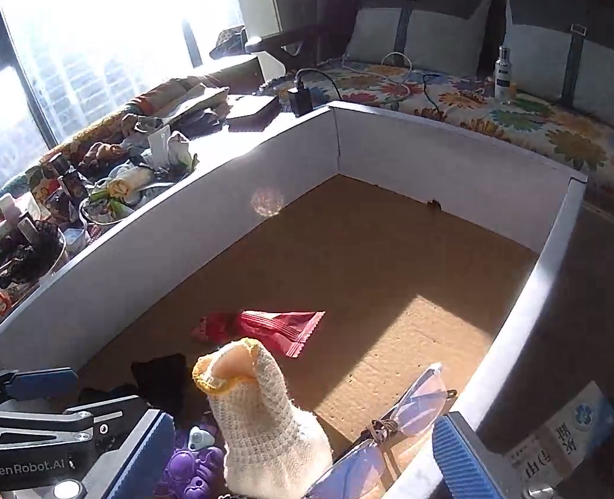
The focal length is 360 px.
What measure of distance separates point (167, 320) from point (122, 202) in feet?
1.163

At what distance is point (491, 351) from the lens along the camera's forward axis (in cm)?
14.8

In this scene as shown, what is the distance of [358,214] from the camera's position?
0.409m

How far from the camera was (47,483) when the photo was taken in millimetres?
92

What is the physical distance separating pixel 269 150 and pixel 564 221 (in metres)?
0.297

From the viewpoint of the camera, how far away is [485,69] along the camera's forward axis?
3.601 ft

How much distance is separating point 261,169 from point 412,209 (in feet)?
0.572

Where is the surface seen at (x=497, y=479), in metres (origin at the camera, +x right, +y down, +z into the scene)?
(0.047, 0.053, 0.066)

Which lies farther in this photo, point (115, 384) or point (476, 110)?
point (476, 110)

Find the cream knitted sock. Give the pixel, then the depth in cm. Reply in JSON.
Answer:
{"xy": [271, 430], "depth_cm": 16.7}

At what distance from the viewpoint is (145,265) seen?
1.072ft

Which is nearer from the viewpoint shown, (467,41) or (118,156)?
(118,156)

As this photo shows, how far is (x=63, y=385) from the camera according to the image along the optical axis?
20.1 centimetres

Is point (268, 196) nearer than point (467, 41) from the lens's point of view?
Yes

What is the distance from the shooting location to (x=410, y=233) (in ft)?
1.220

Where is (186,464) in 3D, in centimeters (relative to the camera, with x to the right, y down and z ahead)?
(-8.1, 13.8, 19.9)

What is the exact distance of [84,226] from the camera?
2.085ft

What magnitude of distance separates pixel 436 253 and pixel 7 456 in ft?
1.186
